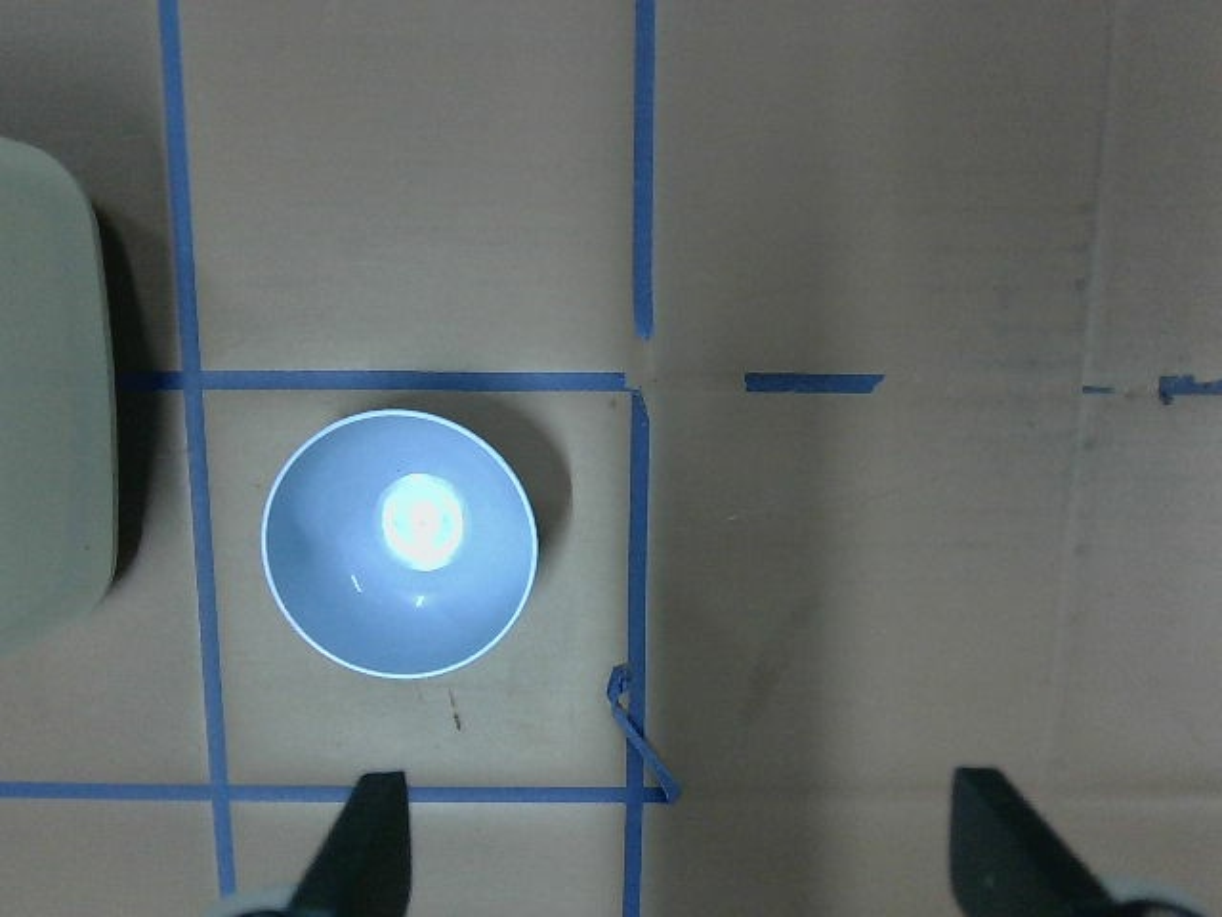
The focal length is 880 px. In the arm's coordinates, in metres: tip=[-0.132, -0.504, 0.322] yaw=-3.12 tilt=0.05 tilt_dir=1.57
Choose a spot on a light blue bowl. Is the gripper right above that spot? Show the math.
Light blue bowl: at (398, 545)
Spot straight below the gripper: (639, 472)
Error right in the image ≈ -0.134 m
Error up in the image ≈ -0.039 m
Image right, in the arm's axes = (cos(yaw), sin(yaw)) = (cos(-3.12), sin(-3.12)) = (-1.000, -0.022)
Image up, in the arm's axes = (-sin(yaw), cos(yaw)) = (0.022, -1.000)
Move = error right · image right + error up · image up = -0.134 · (-1.000, -0.022) + (-0.039) · (0.022, -1.000) = (0.133, 0.042) m
Goal = tip + move = (-0.132, -0.504) + (0.133, 0.042) = (0.001, -0.462) m
Distance to move = √(0.133² + 0.042²) = 0.139 m
Lined up (within 0.02 m)? 0.139 ≥ 0.02, so no
